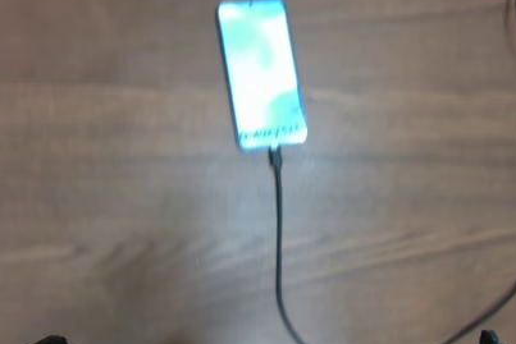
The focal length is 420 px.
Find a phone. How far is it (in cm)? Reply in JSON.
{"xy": [252, 19], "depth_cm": 44.5}
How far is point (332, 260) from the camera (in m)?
0.459
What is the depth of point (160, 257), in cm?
42.9
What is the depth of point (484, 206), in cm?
49.3
